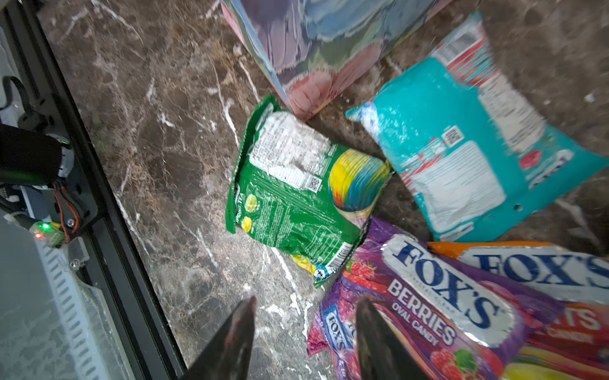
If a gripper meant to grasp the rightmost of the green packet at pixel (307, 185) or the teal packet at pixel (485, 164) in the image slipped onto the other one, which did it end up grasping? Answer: the green packet
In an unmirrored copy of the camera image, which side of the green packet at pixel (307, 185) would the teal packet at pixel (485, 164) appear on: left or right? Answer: right
